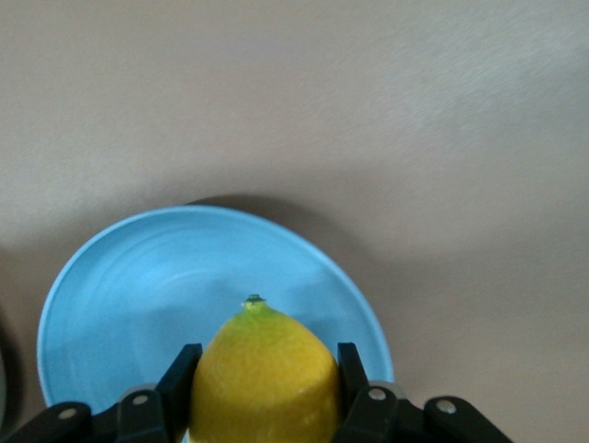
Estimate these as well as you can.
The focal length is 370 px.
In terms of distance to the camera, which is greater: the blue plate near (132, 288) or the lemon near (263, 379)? The blue plate.
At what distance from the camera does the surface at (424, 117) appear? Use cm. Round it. 18 cm.
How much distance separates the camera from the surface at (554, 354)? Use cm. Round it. 20 cm.
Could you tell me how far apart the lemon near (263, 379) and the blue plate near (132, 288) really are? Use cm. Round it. 13 cm.
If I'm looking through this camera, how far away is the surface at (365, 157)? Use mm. 193 mm.
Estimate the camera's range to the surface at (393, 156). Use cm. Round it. 19 cm.
